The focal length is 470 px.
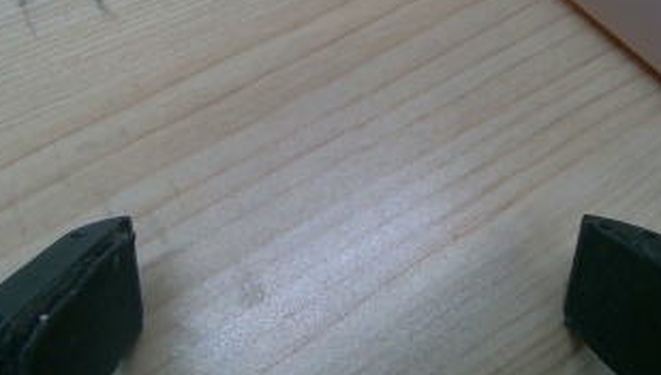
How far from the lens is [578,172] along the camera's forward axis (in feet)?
0.400

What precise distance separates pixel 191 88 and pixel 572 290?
0.103 meters

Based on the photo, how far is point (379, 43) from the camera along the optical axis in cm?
13.7

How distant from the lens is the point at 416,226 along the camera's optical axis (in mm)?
113

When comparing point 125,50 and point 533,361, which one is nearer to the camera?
point 533,361

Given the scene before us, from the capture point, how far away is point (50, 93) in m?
0.124

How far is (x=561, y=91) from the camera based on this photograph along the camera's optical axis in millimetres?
133

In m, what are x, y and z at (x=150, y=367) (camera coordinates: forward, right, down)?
(0.095, -0.038, 0.038)

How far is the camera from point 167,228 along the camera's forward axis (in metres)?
0.109

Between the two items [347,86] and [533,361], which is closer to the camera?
[533,361]

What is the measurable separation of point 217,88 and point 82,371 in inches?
3.23

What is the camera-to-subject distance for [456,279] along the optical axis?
0.353 feet

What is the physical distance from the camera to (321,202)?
0.374ft

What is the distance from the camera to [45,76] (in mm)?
126

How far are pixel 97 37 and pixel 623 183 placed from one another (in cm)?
14.8

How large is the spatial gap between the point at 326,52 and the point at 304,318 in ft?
0.246

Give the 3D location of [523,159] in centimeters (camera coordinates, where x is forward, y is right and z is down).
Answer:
(12.3, 4.9, -0.7)

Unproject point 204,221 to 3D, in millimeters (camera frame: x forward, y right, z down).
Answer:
(110, -30, 8)

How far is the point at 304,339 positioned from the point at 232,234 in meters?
0.030

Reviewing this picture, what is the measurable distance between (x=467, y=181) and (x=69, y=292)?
92 mm

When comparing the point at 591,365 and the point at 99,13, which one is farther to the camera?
the point at 99,13
